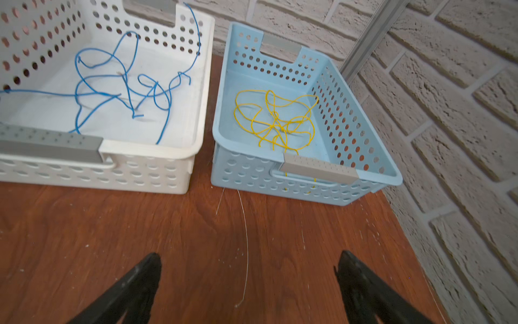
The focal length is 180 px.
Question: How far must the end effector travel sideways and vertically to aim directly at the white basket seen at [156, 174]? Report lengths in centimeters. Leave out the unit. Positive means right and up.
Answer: (-8, +1)

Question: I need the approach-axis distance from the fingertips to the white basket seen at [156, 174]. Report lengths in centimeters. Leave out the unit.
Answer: 7

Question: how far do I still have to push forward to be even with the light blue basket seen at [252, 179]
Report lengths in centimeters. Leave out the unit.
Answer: 10

